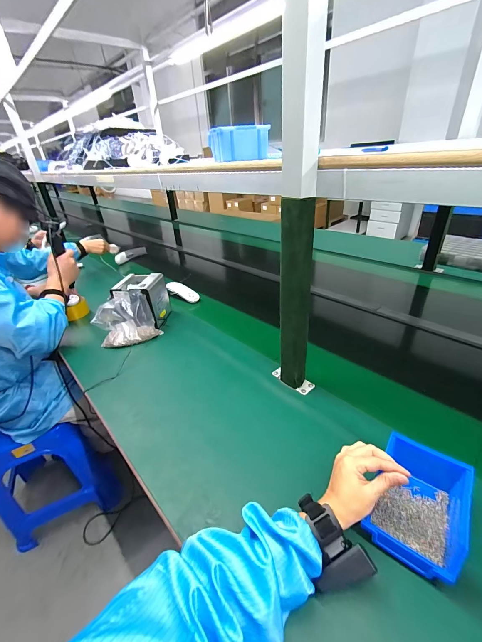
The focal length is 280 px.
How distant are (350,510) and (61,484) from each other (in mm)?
1241

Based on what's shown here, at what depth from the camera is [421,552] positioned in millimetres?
355

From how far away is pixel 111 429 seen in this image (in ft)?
1.839

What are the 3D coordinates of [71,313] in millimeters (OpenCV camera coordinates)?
(-586, -24, 975)

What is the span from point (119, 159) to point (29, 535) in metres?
1.444

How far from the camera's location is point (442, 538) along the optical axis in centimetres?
36.5

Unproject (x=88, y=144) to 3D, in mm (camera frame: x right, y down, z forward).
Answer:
(-684, -791, 1263)

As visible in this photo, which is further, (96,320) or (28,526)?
(28,526)

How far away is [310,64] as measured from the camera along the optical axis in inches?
13.91

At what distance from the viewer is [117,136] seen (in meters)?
1.196

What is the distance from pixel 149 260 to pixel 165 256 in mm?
135

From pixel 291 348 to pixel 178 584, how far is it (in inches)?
15.71

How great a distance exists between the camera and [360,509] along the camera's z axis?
34.8 cm

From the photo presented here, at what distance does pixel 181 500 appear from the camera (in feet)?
1.460

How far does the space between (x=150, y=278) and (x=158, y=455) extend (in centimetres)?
53.8

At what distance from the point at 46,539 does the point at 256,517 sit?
110.2 cm

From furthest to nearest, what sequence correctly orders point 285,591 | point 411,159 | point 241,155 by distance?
point 241,155
point 411,159
point 285,591

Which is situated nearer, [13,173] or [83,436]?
[13,173]

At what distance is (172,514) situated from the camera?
42.7cm

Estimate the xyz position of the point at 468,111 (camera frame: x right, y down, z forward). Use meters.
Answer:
(0.679, -0.627, 0.839)

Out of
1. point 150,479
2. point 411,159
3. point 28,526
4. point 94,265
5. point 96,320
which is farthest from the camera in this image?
point 94,265

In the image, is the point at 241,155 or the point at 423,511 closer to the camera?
the point at 423,511

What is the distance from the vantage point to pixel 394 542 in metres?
0.356
